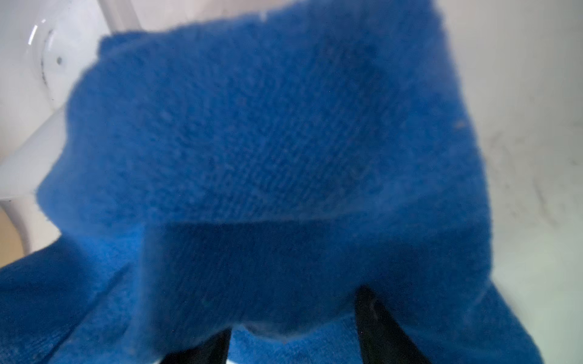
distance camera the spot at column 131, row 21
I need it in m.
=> 0.121 m
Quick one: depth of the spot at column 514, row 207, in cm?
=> 7.9 cm
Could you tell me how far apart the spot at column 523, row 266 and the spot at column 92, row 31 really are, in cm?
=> 25.4 cm
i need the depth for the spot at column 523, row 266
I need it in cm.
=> 7.9 cm
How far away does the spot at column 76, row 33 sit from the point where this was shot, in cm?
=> 13.4 cm
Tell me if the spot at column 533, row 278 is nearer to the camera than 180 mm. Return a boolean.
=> True
